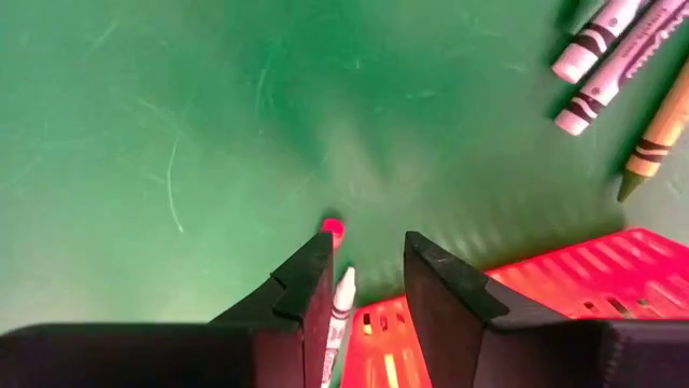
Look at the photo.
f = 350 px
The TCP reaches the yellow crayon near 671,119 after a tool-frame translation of 4 inches to the right, 2 inches up and 1 inch forward.
